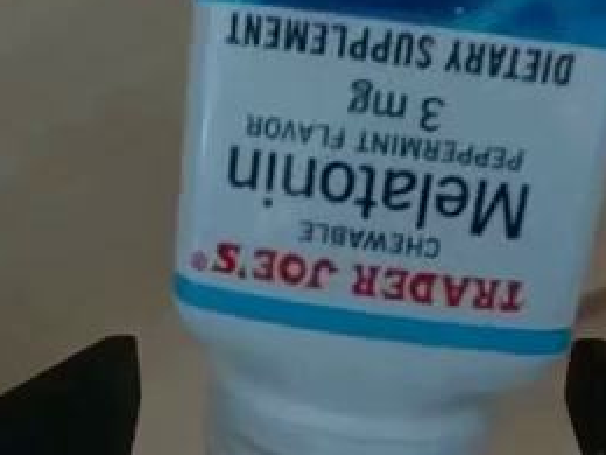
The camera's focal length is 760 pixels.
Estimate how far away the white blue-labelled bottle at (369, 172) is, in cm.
8.5
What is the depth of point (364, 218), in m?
0.081
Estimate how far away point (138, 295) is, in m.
0.128
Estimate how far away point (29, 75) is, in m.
0.118
